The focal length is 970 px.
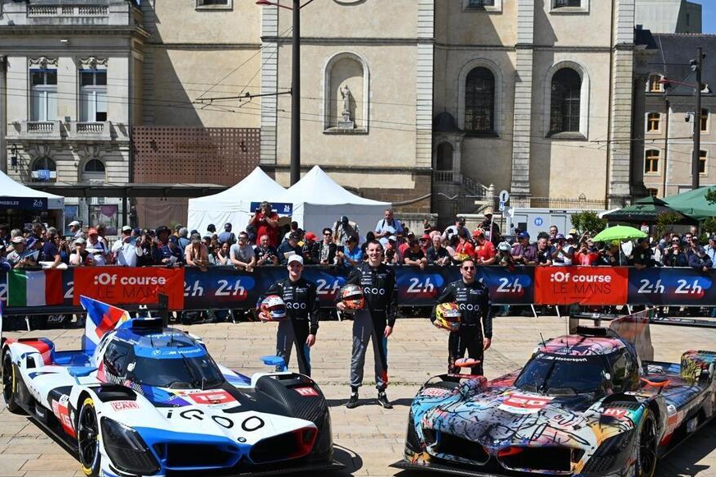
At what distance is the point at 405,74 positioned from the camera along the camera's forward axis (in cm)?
4633

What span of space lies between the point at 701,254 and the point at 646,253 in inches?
64.4

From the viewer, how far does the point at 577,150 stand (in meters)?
48.4

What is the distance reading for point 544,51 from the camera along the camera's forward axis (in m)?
47.8

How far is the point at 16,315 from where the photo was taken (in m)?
18.7

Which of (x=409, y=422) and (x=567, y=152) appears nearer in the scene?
(x=409, y=422)

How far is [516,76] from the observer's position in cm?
4781

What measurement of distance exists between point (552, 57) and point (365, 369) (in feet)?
117

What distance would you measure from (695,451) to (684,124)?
60.2m

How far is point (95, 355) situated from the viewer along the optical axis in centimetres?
1052

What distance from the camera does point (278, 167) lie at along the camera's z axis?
46.6 meters

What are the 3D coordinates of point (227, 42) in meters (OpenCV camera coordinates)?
(-6.39, -9.64, 48.05)

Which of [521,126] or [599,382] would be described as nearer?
[599,382]

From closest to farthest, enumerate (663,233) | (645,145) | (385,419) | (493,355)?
(385,419)
(493,355)
(663,233)
(645,145)

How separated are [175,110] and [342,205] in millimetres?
23279

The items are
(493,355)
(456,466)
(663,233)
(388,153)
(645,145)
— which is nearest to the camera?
(456,466)

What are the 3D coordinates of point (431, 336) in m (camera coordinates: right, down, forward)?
(1.45, 1.93, 19.09)

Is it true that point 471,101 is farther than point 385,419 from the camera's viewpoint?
Yes

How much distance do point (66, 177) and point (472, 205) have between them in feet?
64.6

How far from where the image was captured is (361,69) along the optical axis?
4682 cm

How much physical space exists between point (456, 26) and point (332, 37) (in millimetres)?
6429

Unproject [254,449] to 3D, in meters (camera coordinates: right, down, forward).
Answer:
(-0.90, 1.83, 8.42)

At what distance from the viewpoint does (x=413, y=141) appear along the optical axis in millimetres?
46464
